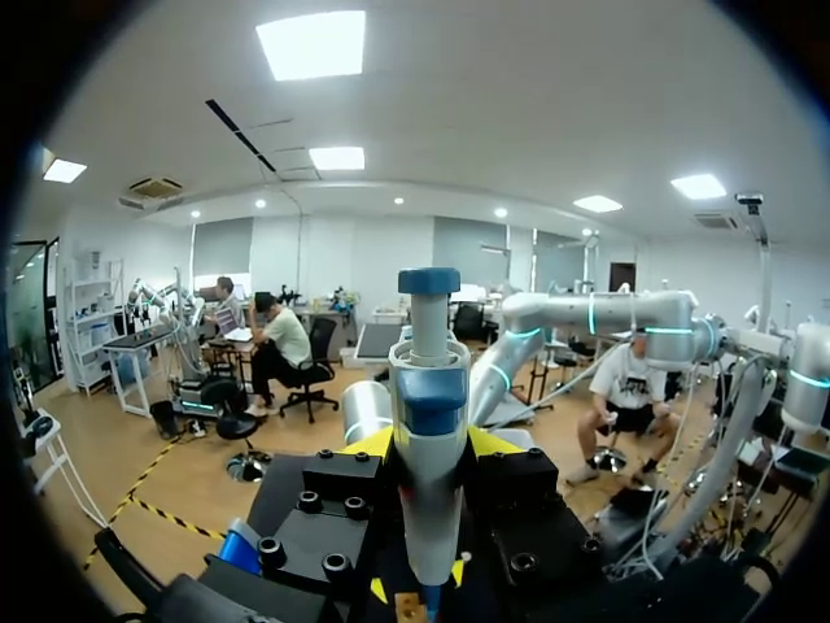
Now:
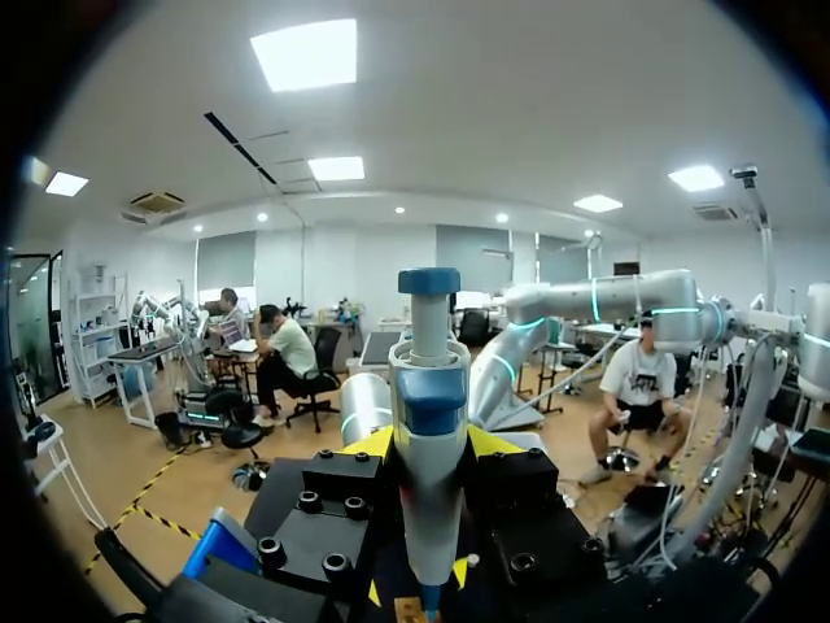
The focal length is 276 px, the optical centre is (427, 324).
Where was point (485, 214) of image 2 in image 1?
[484, 208]
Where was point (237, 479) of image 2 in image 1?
[232, 469]
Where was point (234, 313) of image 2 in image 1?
[229, 301]
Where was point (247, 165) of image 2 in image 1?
[247, 152]
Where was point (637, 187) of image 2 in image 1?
[638, 190]
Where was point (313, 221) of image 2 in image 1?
[311, 209]
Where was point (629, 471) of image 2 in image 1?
[616, 472]
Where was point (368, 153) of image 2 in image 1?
[370, 145]
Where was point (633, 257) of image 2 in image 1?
[630, 258]
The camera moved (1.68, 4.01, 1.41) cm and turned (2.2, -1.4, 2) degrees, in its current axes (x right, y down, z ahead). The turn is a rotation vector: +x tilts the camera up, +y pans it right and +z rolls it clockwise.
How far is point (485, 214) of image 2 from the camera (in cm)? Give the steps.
Match in image 1: (484, 208)
Lens distortion: too large to triangulate
Estimated depth ≈ 449.6 cm
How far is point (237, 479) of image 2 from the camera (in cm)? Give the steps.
Match in image 1: (232, 469)
Lens distortion: too large to triangulate
Estimated depth ≈ 135.7 cm
